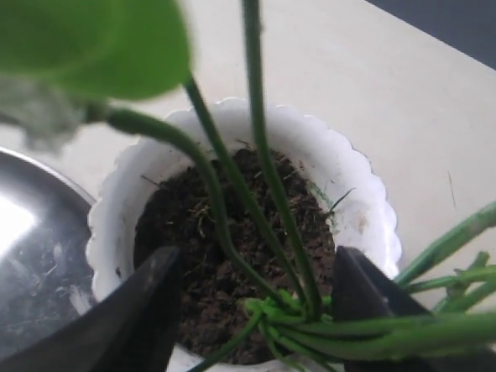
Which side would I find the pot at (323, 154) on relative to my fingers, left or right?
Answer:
Right.
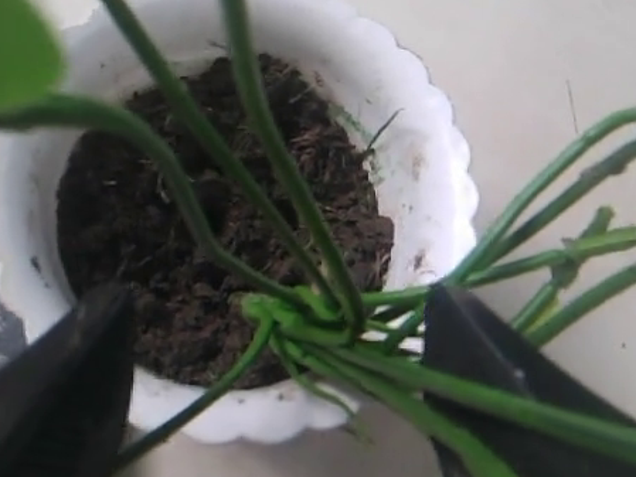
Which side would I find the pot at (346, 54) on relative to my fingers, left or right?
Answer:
Right.
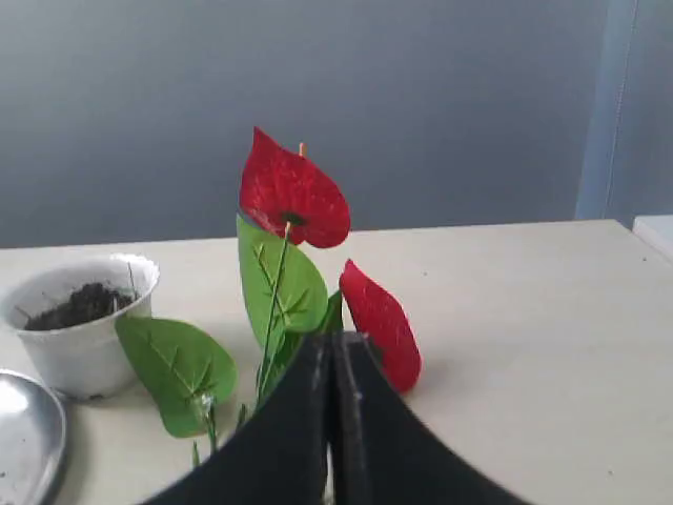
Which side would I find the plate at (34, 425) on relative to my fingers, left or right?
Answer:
Left.
